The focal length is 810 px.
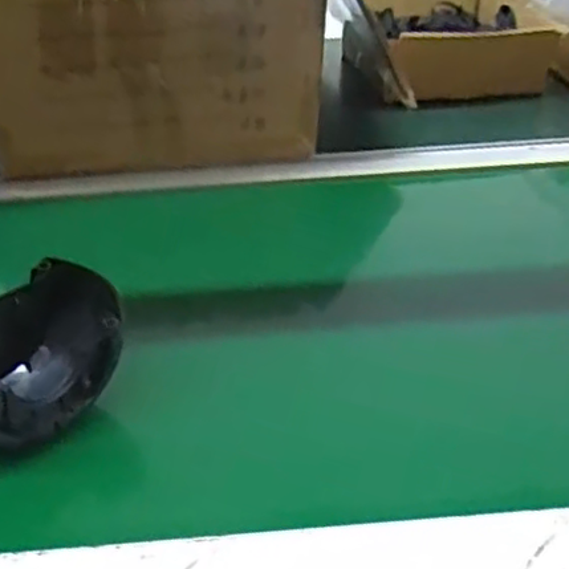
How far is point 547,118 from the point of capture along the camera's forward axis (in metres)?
0.892

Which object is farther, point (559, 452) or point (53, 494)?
point (559, 452)

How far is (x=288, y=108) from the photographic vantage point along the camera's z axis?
742 millimetres

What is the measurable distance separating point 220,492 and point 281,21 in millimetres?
396

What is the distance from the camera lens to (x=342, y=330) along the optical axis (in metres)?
0.585

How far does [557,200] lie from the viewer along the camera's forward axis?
0.928m

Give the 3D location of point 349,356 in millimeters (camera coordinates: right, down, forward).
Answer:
(47, 52, 588)

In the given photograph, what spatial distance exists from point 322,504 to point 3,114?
16.99 inches

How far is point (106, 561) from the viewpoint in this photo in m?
0.374

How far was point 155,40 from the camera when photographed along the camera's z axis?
2.292 feet

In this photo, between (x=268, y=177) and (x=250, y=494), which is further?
(x=268, y=177)

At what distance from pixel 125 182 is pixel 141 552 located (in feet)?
1.520

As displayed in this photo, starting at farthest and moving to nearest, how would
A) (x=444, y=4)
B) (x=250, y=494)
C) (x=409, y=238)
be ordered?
(x=444, y=4), (x=409, y=238), (x=250, y=494)

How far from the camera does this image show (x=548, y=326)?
0.587 m

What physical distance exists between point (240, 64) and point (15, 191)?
0.237 m

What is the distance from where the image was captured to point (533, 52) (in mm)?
876

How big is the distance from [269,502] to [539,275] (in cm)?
24.8

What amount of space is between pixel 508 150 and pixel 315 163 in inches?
7.16

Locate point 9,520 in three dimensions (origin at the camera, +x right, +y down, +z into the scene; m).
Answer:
(-0.173, 0.148, 0.486)

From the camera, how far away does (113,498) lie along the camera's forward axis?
1.687ft

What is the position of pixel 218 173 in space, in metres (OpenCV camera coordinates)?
(-0.064, -0.104, 0.780)

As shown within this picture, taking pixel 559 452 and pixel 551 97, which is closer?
pixel 559 452

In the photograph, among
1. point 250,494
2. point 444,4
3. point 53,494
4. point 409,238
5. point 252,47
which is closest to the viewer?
point 53,494
